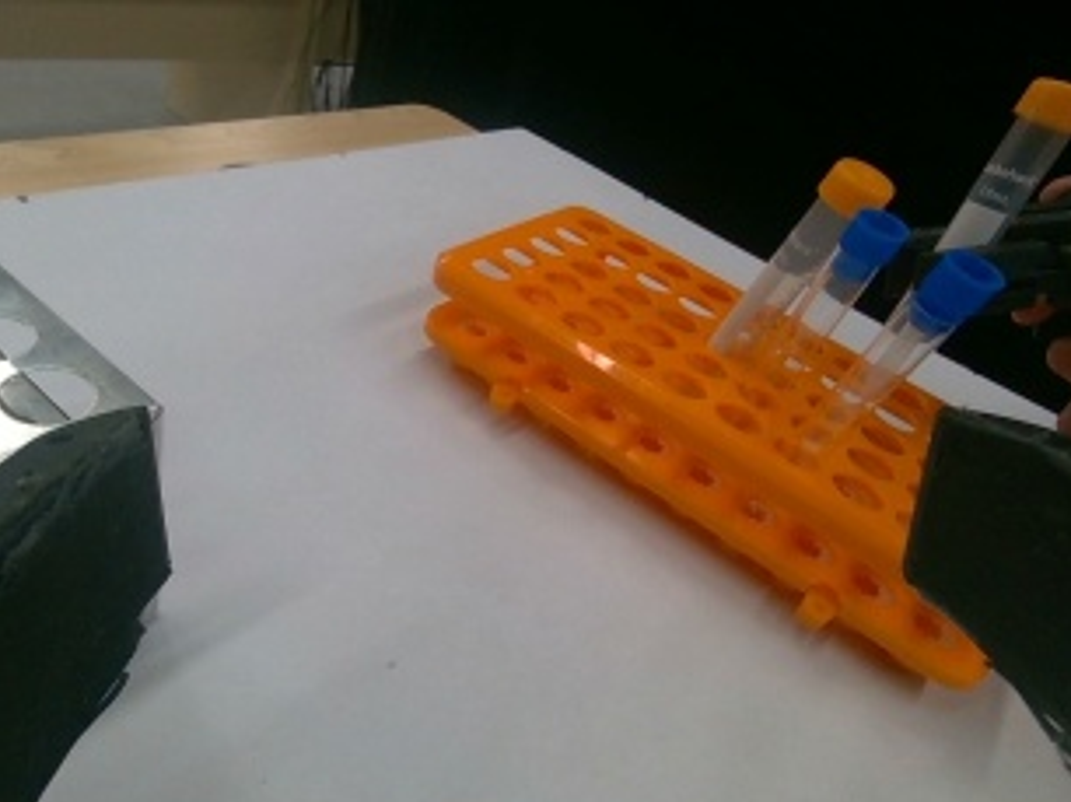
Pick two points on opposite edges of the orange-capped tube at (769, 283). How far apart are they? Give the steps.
Actual span ≈ 8.3 cm
Endpoints: (713, 346), (873, 170)
Apparent span = sqrt((873 - 713)^2 + (346 - 170)^2) = 238 px
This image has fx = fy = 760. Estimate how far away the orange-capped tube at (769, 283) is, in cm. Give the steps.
Depth = focal length * actual span / apparent span = 760 * 8.3 / 238 = 26.5 cm
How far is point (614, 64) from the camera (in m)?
1.225
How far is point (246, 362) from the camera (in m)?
0.303
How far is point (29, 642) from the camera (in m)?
0.065
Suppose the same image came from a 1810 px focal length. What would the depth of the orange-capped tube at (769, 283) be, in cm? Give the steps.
Depth = focal length * actual span / apparent span = 1810 * 8.3 / 238 = 63.1 cm
